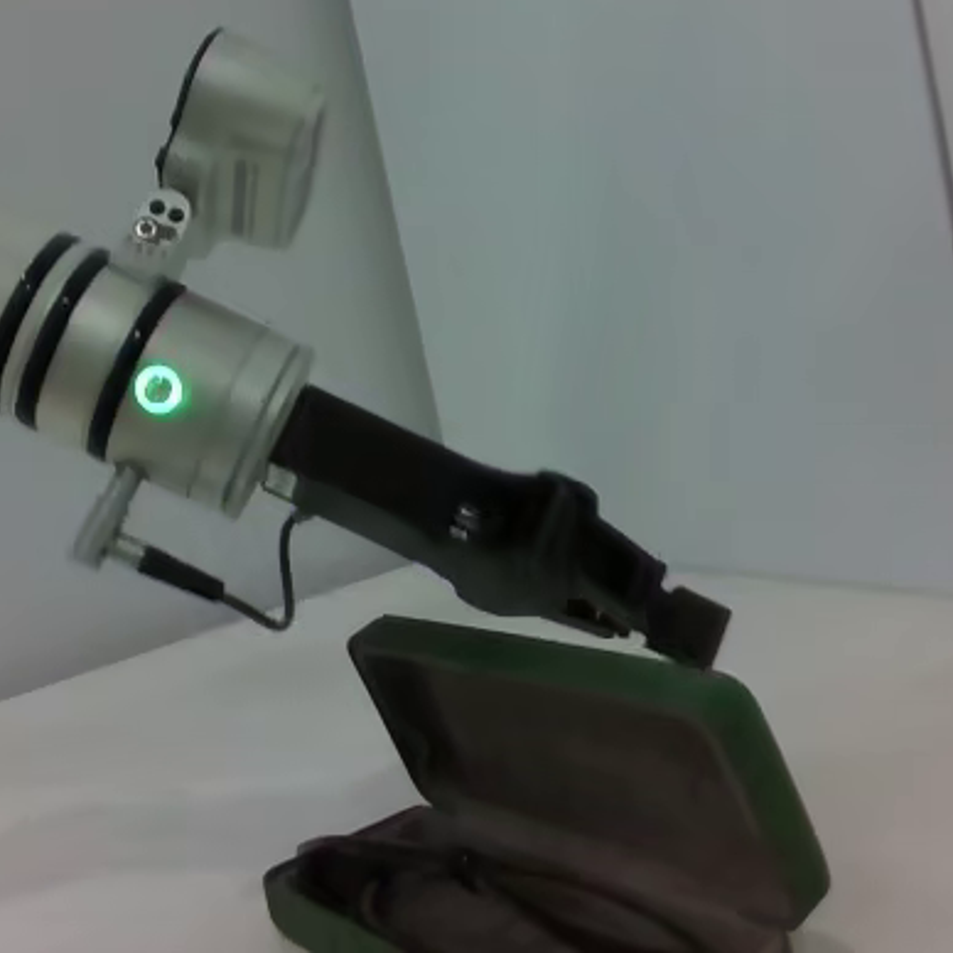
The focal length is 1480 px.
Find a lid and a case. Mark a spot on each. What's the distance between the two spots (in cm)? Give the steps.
Lid: at (652, 757), depth ~ 38.3 cm
Case: at (615, 806), depth ~ 40.5 cm
Difference across the image ~ 2.0 cm
Depth difference = 40.5 - 38.3 = 2.2 cm
Distance = sqrt(difference across the image**2 + depth difference**2) = sqrt(2.0**2 + 2.2**2) = 3.0 cm
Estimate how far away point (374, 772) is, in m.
0.608
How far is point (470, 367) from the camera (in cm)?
95.8
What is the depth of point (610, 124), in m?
0.792
